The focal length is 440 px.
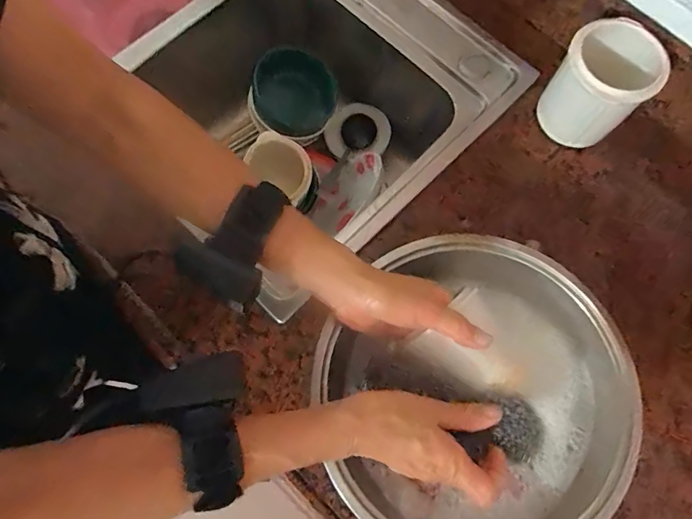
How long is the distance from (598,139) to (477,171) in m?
0.13

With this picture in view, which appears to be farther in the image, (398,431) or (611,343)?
(611,343)

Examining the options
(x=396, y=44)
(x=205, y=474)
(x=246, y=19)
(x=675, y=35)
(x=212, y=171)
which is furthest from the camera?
(x=246, y=19)

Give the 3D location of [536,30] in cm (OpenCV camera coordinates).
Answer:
(22.9, -27.6, 55.1)

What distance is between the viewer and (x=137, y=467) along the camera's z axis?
0.886ft

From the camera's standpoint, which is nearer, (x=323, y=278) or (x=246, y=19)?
(x=323, y=278)

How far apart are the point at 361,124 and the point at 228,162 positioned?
39.2 cm

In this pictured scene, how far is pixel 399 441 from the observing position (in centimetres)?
30.7

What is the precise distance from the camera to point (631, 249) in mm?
475

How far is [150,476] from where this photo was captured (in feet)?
0.88

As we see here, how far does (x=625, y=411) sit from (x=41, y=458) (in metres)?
0.45

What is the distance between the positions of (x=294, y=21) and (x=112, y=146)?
41.1 cm

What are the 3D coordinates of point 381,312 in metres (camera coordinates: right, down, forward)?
(0.028, 0.043, 0.349)

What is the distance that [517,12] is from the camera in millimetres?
555

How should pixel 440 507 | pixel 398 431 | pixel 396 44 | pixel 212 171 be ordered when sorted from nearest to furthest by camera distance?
pixel 398 431
pixel 212 171
pixel 440 507
pixel 396 44

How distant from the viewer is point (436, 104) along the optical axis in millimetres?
636

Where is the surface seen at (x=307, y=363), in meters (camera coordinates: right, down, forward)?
(-0.040, 0.106, 0.442)

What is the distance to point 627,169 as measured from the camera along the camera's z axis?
19.85 inches

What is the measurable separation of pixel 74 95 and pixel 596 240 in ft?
1.62

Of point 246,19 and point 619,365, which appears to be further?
point 246,19

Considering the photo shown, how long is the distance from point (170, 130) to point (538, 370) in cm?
38.5

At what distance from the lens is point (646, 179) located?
50.0 centimetres

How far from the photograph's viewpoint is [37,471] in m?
0.25
